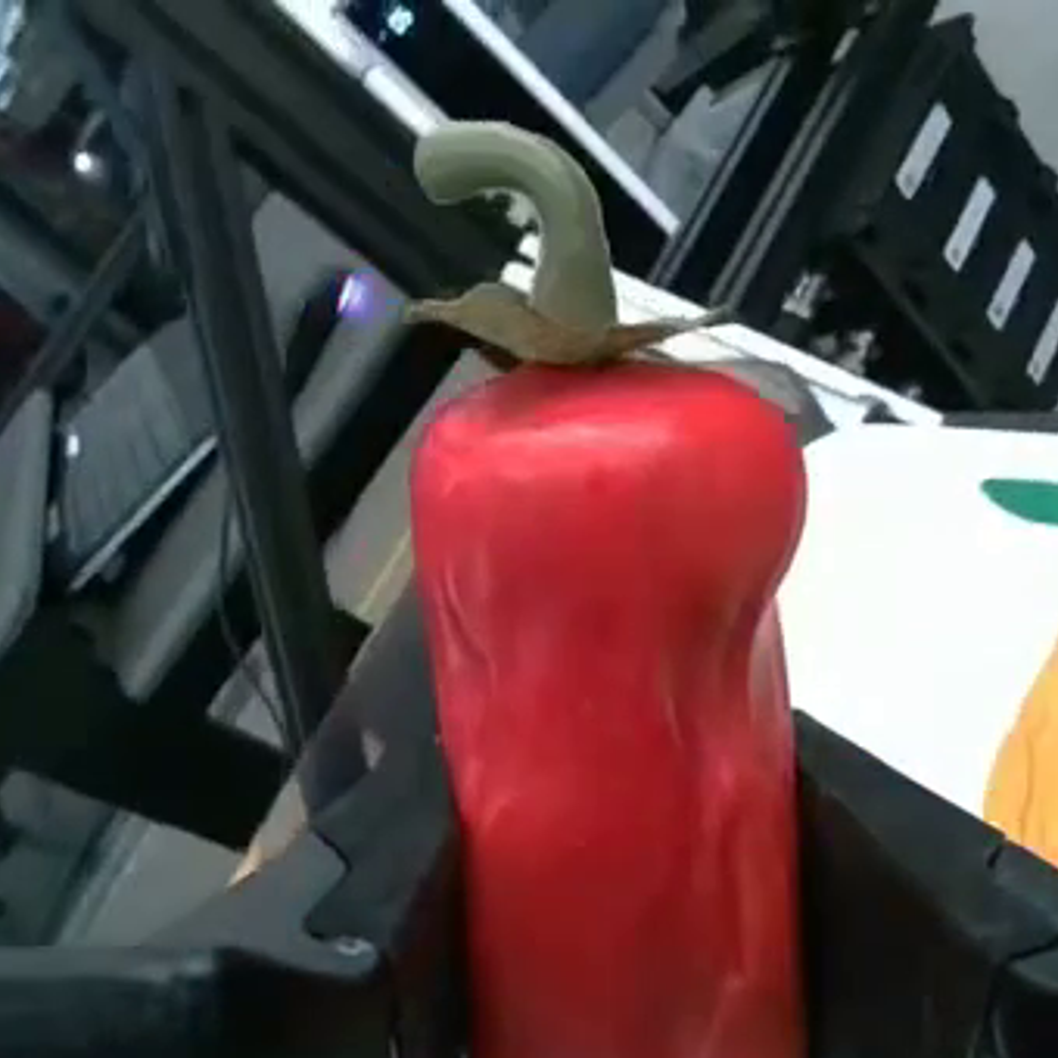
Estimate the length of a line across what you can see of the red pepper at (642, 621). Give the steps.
Actual size ≈ 2.8 cm
Edge pixels: (428, 623), (773, 621)
Size in pixels = √((773 − 428)² + (623 − 621)²) = 345 px
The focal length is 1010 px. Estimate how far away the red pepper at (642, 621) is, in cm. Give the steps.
Distance = focal length × actual size ÷ size in pixels = 1010 × 2.8 ÷ 345 = 8.2 cm
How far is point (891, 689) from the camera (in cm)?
20.7
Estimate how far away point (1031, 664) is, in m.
0.181
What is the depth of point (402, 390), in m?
0.594
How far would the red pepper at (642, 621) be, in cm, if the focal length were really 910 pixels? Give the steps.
Distance = focal length × actual size ÷ size in pixels = 910 × 2.8 ÷ 345 = 7.4 cm
